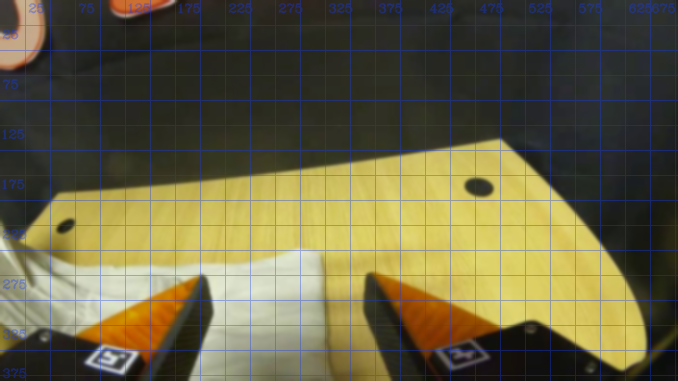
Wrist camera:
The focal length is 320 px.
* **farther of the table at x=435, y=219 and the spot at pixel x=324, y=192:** the spot at pixel x=324, y=192
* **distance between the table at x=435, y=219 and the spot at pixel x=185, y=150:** 488 mm
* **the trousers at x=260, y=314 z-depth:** 331 mm
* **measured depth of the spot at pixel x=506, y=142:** 650 mm
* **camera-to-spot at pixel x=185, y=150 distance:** 556 mm
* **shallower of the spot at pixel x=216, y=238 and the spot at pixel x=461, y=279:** the spot at pixel x=461, y=279
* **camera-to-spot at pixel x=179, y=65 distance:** 402 mm
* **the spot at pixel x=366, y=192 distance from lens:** 566 mm
